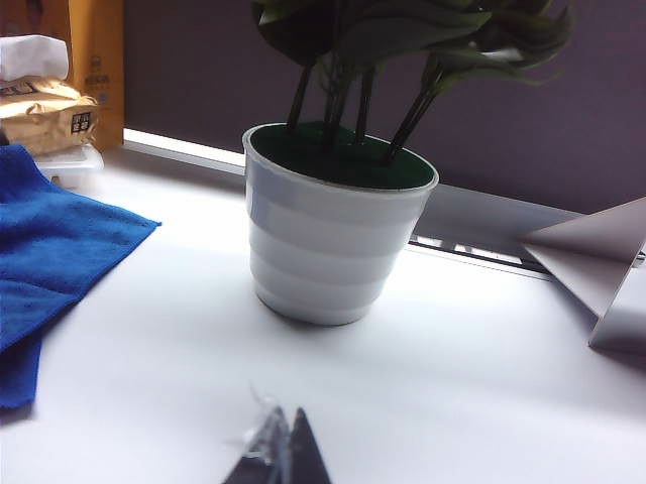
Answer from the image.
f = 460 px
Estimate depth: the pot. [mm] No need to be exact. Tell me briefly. Looks like 335 mm.
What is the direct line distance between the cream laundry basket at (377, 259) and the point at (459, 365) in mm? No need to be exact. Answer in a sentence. I can't find the cream laundry basket in this picture.
